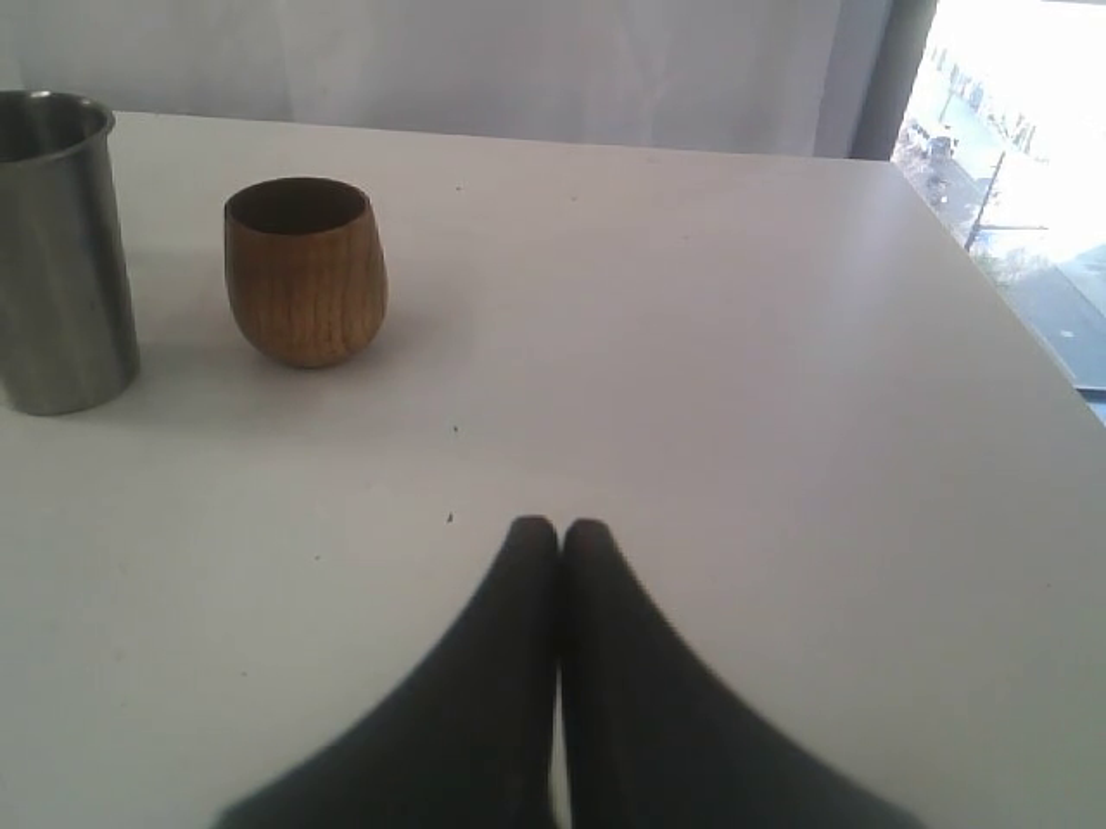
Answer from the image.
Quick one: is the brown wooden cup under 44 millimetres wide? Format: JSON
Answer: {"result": false}
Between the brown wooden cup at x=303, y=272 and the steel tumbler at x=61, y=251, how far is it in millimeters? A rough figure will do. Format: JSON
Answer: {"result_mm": 101}
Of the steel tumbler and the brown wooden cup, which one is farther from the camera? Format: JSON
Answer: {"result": "brown wooden cup"}
